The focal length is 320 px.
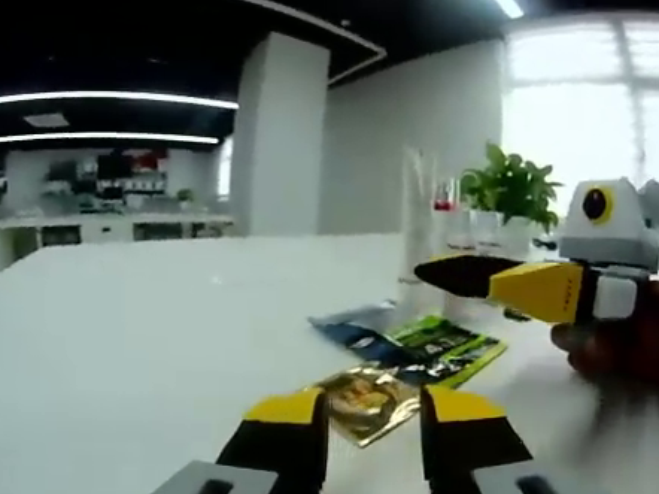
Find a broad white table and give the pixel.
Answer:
[102,361]

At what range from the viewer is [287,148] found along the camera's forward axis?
2755 mm

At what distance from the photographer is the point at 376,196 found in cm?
339.0

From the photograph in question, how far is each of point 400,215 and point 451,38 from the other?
6.350ft

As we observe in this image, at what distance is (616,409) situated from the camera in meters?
0.12

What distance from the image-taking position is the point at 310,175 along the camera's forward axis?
292.0cm

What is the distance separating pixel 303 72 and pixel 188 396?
10.162ft

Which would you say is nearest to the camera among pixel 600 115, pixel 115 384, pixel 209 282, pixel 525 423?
pixel 525 423

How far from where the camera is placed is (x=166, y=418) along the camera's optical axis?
0.14 meters

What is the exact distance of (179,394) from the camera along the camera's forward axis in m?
0.17

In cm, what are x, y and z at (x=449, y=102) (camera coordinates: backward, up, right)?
(-257.9, 136.2, 108.9)

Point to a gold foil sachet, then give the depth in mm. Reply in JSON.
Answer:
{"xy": [367, 402], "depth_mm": 174}

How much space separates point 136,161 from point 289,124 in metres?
3.26

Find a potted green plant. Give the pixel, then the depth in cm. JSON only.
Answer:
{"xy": [512, 185], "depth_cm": 88.2}

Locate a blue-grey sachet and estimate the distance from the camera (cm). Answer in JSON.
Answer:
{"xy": [355, 329], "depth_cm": 28.5}

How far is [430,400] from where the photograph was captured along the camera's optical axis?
0.302 feet

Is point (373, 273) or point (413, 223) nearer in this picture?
point (413, 223)

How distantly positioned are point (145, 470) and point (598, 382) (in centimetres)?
29.4

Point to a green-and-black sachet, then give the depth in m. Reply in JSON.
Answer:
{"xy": [445, 349], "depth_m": 0.239}

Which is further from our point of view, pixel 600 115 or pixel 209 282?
pixel 600 115

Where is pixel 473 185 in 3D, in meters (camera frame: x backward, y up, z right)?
(-0.971, 0.207, 0.480)

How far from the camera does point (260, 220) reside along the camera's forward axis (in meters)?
2.71
